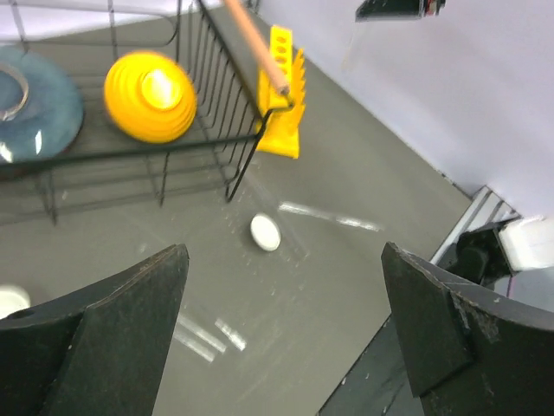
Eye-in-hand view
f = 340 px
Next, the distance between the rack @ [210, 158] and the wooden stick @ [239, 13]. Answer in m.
0.208 metres
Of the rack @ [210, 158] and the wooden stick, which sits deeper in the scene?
the rack
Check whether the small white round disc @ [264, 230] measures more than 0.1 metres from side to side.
nope
